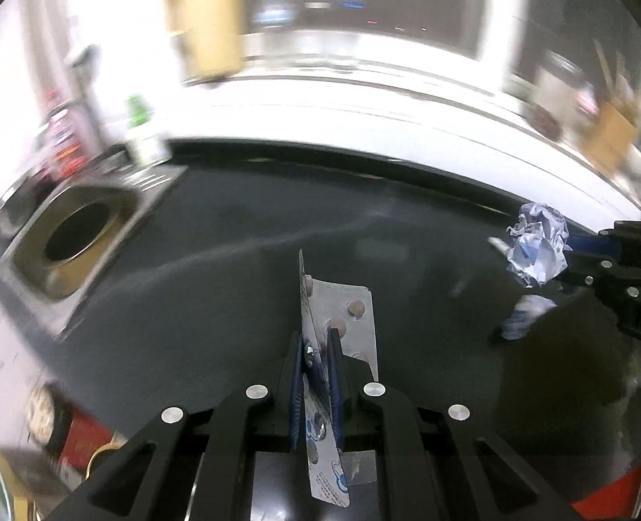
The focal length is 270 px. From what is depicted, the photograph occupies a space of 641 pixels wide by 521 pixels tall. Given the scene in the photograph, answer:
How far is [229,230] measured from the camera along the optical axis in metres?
0.383

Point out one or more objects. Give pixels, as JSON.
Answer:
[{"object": "blister pack", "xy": [341, 321]}]

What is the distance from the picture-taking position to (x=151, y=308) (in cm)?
29.6

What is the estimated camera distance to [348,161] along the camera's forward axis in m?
0.468

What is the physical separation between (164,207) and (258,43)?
35.6 cm

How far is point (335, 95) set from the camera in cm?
38.9

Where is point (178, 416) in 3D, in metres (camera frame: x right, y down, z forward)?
(-0.040, 0.043, 0.059)

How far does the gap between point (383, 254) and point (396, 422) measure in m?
0.313

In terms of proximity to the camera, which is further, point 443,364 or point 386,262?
point 386,262

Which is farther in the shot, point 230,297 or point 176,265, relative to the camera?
point 176,265

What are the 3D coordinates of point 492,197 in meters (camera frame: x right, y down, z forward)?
(0.321, -0.120, 0.428)

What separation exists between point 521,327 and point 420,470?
1.059ft

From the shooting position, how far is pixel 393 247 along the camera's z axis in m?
0.371

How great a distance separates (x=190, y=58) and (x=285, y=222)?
358mm

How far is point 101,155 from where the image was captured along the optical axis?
0.484 metres

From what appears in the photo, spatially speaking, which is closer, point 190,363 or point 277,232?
point 190,363

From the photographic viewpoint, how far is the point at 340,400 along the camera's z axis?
0.244ft

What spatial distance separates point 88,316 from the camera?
0.278 metres
